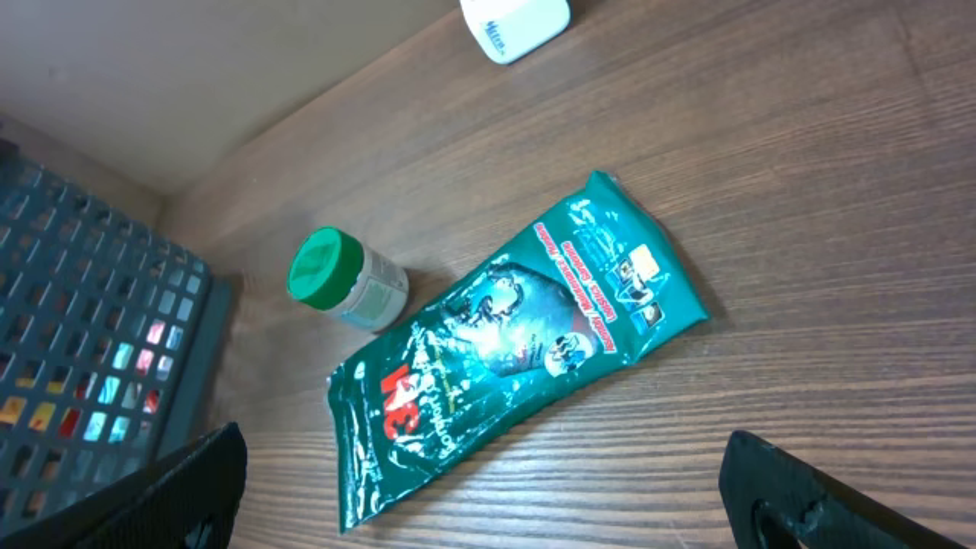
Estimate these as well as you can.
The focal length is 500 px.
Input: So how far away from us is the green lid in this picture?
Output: approximately 381 mm
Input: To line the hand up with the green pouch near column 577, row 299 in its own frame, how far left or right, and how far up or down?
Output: 60 mm to the right, 77 mm down
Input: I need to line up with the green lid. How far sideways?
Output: 122 mm to the left
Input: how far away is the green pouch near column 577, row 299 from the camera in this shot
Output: approximately 321 mm
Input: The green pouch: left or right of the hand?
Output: right
